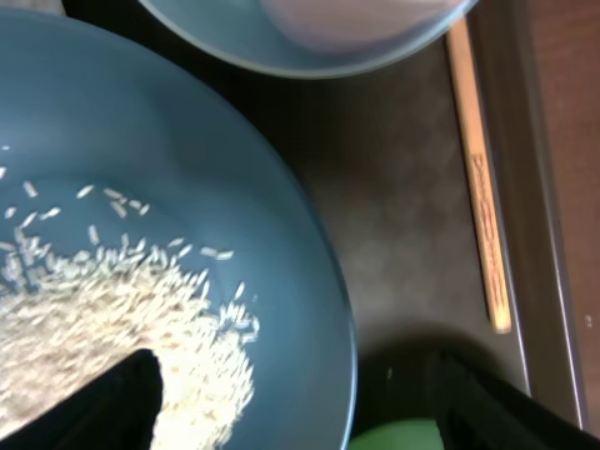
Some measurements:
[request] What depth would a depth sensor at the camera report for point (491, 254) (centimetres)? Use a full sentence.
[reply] Measured from the camera, point (491, 254) is 16.8 cm away.
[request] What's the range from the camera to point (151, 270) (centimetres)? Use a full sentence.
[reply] The distance between the lens and point (151, 270) is 15.6 cm.
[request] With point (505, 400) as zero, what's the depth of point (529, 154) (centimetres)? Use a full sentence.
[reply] The depth gap between point (505, 400) and the farther point (529, 154) is 10.0 cm.
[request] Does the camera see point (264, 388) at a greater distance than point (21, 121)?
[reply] yes
